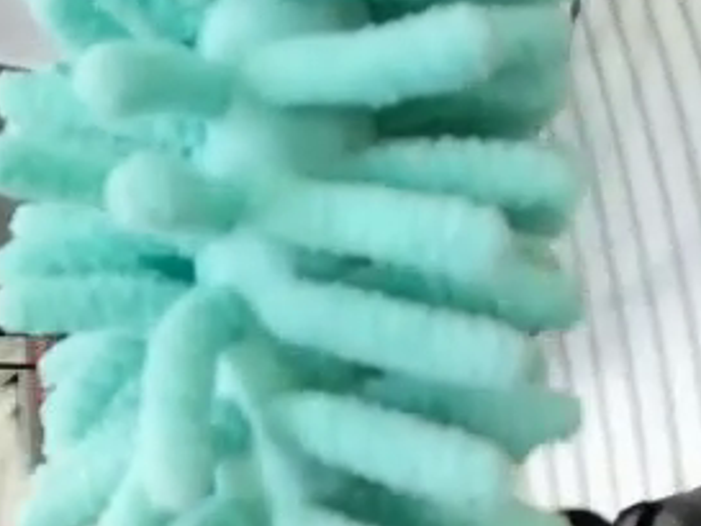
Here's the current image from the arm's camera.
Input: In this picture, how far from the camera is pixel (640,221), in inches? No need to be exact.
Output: Close to 26in.
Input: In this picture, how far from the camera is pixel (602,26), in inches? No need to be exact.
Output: Close to 27in.
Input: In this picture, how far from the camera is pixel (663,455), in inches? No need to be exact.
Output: Close to 25in.
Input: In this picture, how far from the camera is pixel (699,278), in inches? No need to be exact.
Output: Close to 24in.
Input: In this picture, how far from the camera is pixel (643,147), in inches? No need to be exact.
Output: Close to 26in.
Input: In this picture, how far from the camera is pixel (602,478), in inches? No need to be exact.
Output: Close to 27in.
